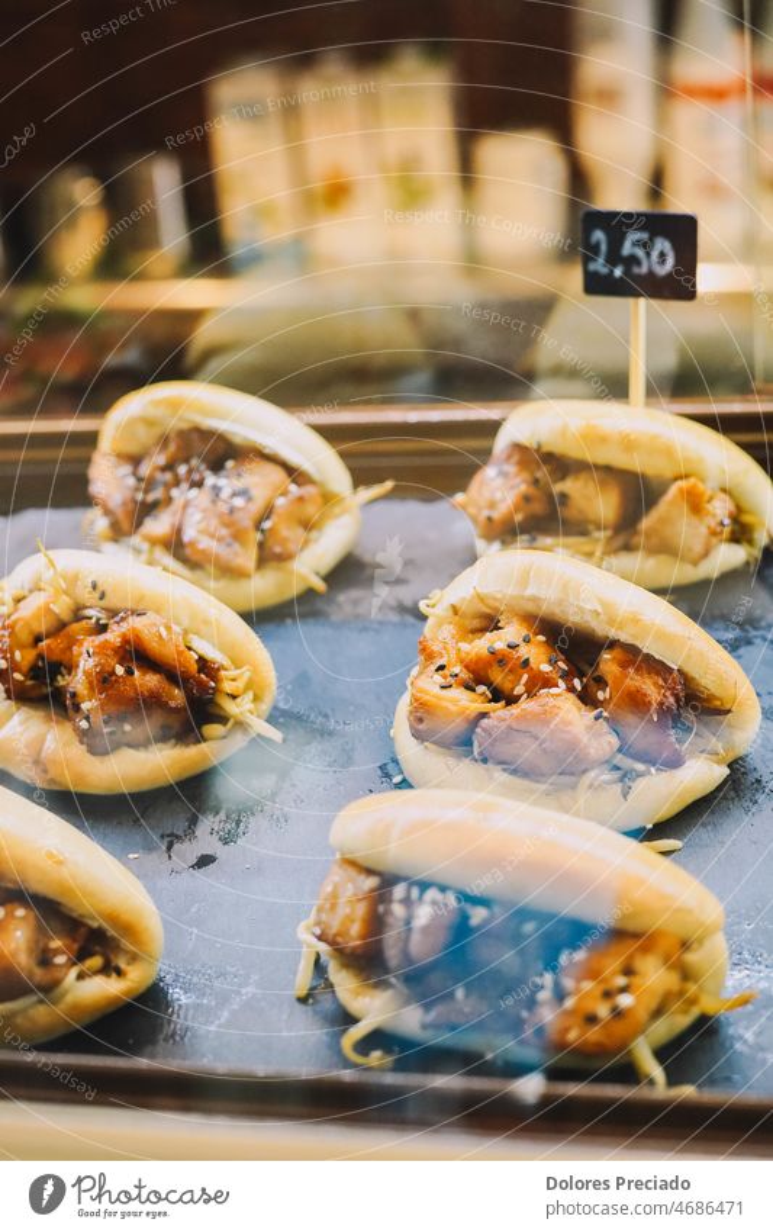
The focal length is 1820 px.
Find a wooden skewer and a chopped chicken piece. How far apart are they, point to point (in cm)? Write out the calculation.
Wooden skewer: pixel (637, 353), depth ≈ 58.6 cm
Chopped chicken piece: pixel (135, 685), depth ≈ 55.0 cm
Difference in the image plane ≈ 18.9 cm
Depth difference = 58.6 - 55.0 = 3.6 cm
Distance = √(difference in the image plane² + depth difference²) = √(18.9² + 3.6²) = 19.2 cm
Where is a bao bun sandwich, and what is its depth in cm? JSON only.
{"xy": [509, 935], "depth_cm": 47.1}
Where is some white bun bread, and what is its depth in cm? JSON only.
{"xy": [522, 878], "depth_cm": 46.9}
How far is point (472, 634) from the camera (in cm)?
54.5
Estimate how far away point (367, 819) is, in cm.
49.1
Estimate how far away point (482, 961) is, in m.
0.474
